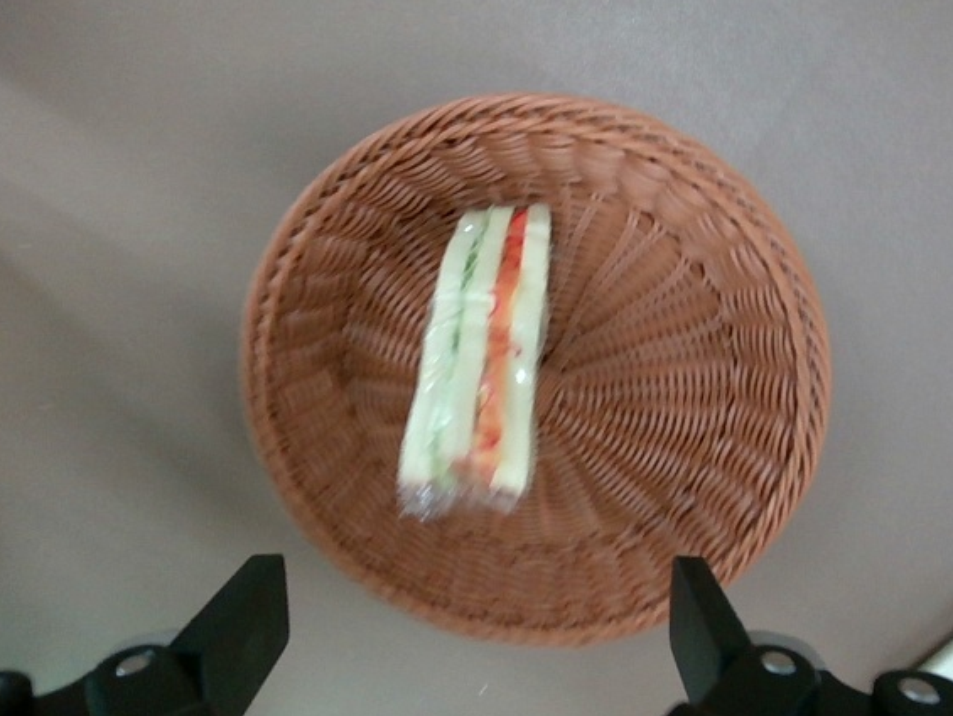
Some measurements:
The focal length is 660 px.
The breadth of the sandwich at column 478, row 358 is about 2 inches.
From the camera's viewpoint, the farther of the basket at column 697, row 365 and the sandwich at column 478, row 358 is the basket.
